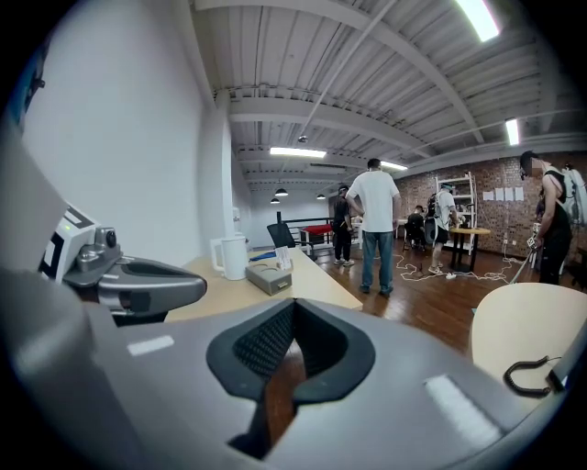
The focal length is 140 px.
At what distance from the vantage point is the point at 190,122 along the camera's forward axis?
0.95 meters

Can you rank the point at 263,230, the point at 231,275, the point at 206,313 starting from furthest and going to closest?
the point at 263,230
the point at 231,275
the point at 206,313

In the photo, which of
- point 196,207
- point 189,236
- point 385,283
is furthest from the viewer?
point 385,283

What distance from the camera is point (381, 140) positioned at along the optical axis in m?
2.89

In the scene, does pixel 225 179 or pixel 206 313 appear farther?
pixel 225 179

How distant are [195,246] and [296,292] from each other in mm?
1201

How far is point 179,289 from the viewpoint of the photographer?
0.312 ft

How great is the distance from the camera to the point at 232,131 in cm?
241.4

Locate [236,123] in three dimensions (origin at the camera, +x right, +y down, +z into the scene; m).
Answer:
(-1.182, -2.119, 2.167)

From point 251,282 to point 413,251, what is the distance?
3.97 metres

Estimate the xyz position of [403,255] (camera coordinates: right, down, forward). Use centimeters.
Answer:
(254.3, 57.1, 280.3)

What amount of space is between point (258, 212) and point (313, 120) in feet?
12.05

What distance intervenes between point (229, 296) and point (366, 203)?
162.7 centimetres

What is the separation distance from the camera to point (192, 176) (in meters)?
1.16

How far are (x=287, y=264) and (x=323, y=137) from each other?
3.39 metres

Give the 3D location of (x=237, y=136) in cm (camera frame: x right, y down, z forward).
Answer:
(-134.3, -215.4, 261.3)

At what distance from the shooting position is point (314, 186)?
17.266 ft

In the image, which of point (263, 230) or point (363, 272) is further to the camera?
point (263, 230)

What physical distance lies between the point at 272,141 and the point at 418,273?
415.7cm

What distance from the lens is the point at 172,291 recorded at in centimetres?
9.0

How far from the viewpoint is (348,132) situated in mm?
2713

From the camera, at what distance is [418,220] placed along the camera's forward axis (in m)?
2.78

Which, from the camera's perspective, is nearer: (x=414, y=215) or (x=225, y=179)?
(x=225, y=179)
